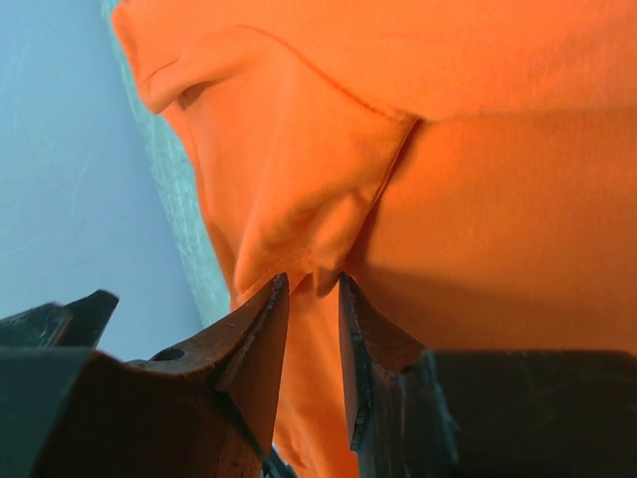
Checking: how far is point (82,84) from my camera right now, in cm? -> Point (82,84) sits about 43.5 centimetres away.
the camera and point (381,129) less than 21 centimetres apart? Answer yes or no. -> yes
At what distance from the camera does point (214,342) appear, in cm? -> Depth: 8.4 centimetres.
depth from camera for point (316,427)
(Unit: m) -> Maybe 0.203 metres.
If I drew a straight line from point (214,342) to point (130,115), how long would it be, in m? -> About 0.467 metres, straight-line.
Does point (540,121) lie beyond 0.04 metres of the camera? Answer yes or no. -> yes
